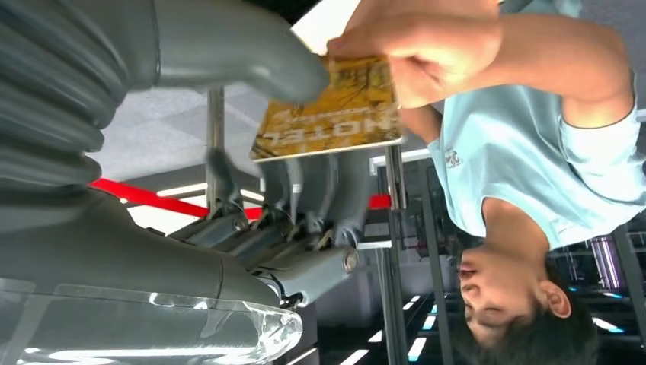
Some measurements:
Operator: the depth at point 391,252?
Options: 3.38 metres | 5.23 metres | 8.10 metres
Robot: 3.38 metres
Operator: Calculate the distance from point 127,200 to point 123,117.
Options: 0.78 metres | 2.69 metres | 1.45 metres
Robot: 1.45 metres
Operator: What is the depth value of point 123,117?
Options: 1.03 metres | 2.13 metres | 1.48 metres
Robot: 2.13 metres
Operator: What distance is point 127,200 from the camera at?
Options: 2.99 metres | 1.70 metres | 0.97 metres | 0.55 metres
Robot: 0.97 metres
